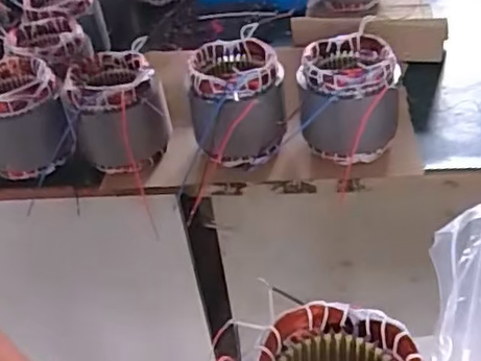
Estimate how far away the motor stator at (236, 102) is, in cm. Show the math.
Endpoints: (238, 38), (238, 166)
True size ≈ 21.0 cm
Apparent size = 166 − 38 = 128 px
Focal length ≈ 640 px
Distance from the camera = focal length × true size / apparent size = 640 × 21.0 / 128 = 105.0 cm
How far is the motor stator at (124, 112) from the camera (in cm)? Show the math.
Endpoints: (114, 51), (114, 174)
True size ≈ 20.8 cm
Apparent size = 174 − 51 = 123 px
Distance from the camera = focal length × true size / apparent size = 640 × 20.8 / 123 = 108.2 cm
